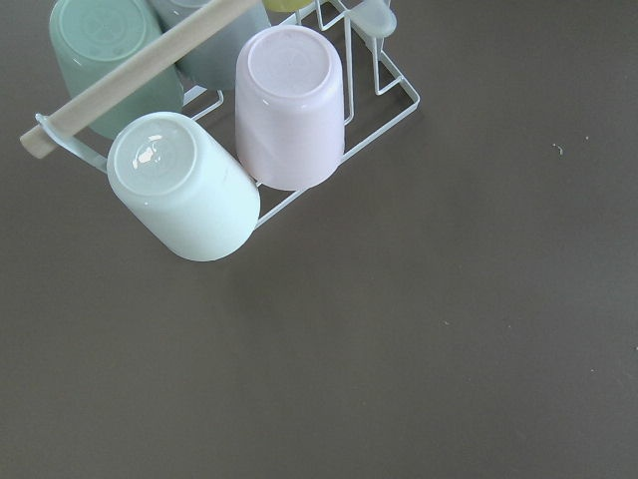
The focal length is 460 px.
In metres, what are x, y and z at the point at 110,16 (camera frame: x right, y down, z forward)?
(-0.115, -0.124, 0.254)

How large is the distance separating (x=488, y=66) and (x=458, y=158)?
0.09 meters

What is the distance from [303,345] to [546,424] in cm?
20.6

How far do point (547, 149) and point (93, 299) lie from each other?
16.13 inches

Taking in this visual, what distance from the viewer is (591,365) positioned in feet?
1.24

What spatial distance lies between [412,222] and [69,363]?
0.31 m

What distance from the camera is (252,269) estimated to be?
394mm

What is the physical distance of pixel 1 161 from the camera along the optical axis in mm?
411

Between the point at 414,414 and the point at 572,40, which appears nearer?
the point at 414,414

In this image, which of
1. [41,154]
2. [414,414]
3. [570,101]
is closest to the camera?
[41,154]

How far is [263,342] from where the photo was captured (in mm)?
387

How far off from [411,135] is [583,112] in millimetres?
151

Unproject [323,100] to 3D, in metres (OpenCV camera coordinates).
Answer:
(0.002, -0.075, 0.247)

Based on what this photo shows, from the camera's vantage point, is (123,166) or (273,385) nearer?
(123,166)

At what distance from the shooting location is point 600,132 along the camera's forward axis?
1.308 ft

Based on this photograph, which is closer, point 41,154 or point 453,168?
point 41,154

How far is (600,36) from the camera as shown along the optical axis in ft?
1.34

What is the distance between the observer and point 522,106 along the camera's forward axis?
403 mm

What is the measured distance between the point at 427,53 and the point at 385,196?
0.13m

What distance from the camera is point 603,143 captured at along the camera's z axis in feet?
1.30

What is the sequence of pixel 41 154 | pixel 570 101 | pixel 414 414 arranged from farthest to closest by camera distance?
pixel 570 101 > pixel 414 414 > pixel 41 154

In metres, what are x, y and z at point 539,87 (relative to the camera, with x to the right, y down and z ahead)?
(0.193, -0.135, 0.405)

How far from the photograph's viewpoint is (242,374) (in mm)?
384
